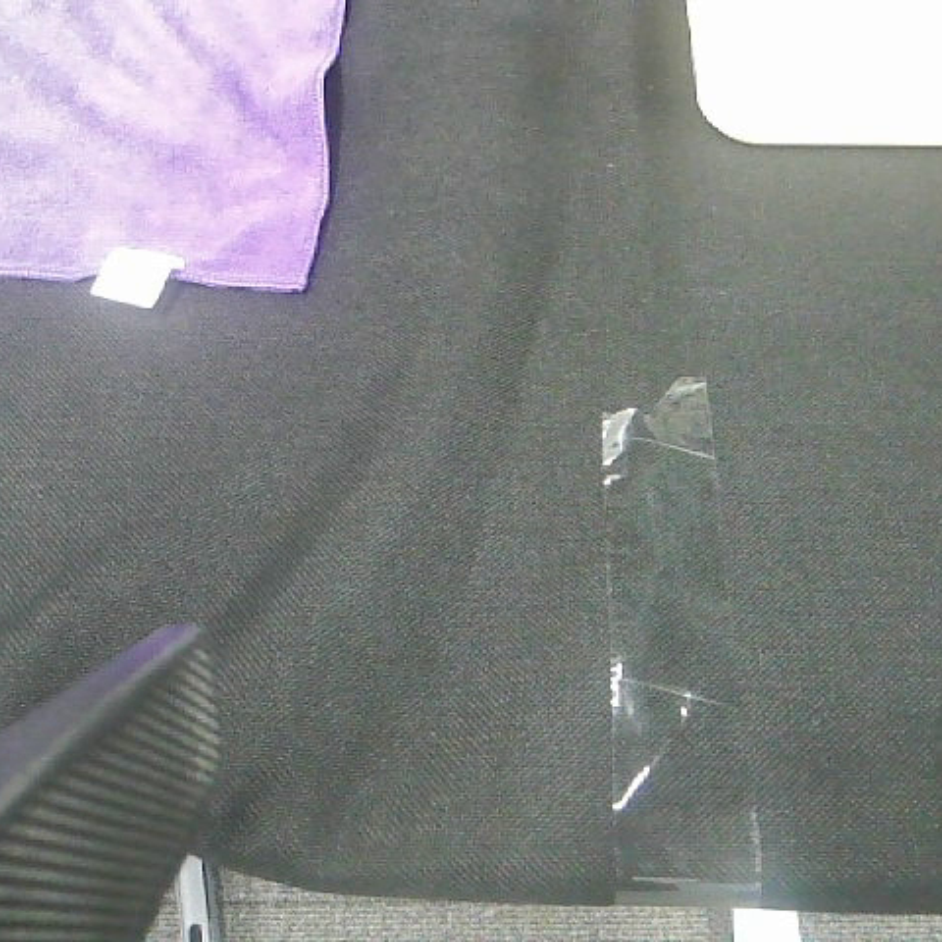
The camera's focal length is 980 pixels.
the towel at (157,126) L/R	left
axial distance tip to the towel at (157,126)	0.394 meters
